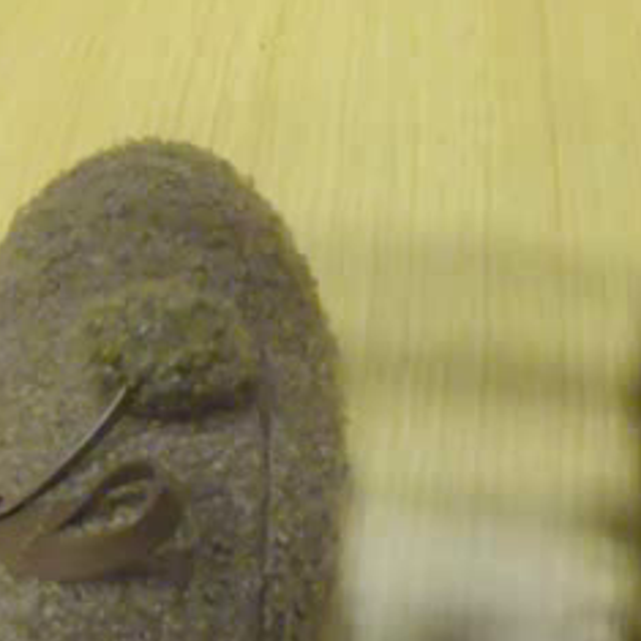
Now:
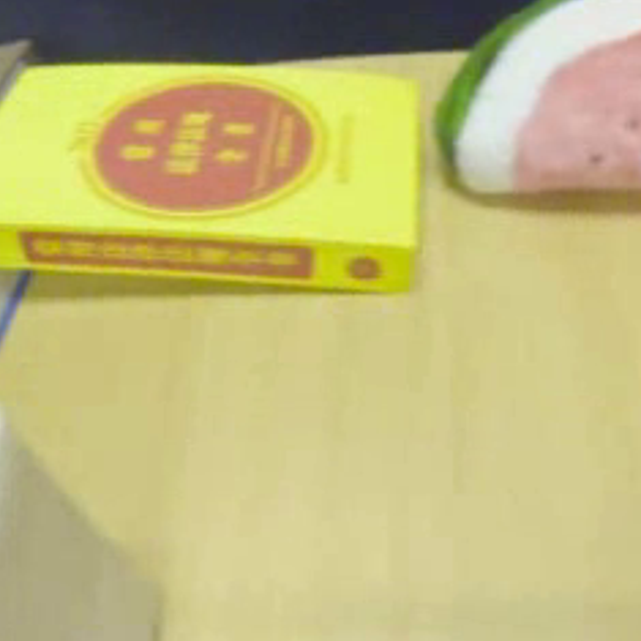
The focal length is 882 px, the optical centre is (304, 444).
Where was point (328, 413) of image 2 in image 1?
[85, 33]
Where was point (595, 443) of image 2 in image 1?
[492, 89]
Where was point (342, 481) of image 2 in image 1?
[76, 117]
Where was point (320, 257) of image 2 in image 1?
out of view
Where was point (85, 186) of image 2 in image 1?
out of view
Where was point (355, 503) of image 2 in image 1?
[88, 146]
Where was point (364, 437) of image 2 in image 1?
[127, 62]
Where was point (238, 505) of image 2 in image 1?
out of view
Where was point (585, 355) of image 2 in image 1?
out of view
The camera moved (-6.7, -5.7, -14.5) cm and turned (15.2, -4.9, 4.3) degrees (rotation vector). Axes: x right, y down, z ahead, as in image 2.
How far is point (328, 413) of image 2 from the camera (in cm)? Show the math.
Match in image 1: (85, 33)
Lens distortion: too large to triangulate
Depth by eye: about 42.6 cm
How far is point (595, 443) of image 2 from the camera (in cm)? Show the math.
Match in image 1: (492, 89)
Lens distortion: too large to triangulate
Depth by eye: about 39.5 cm
